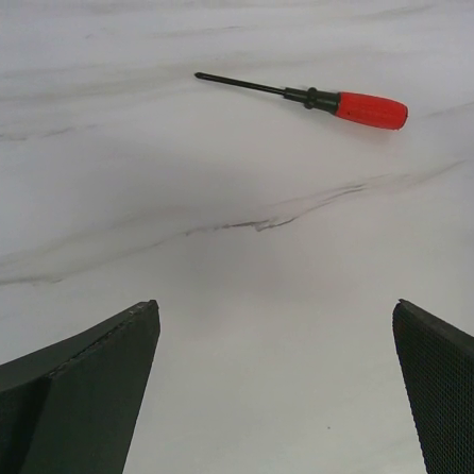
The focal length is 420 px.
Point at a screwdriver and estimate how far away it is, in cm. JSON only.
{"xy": [371, 111], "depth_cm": 32.2}
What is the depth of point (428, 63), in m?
0.375
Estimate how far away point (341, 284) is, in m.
0.297
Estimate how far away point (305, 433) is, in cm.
26.4
